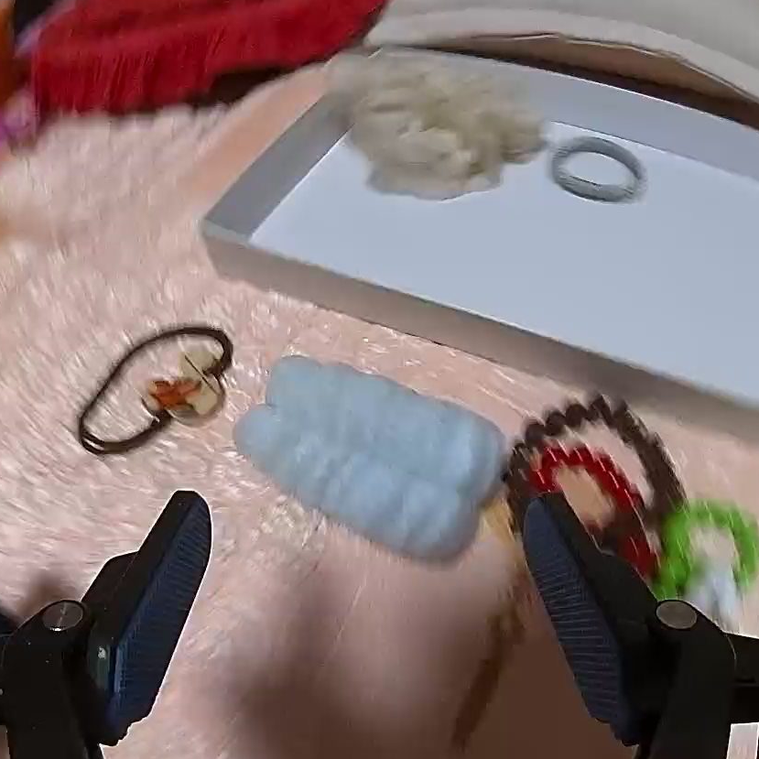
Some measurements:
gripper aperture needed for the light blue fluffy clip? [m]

Around 0.047 m

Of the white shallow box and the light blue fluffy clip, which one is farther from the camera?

The white shallow box

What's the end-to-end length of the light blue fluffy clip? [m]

Around 0.079 m

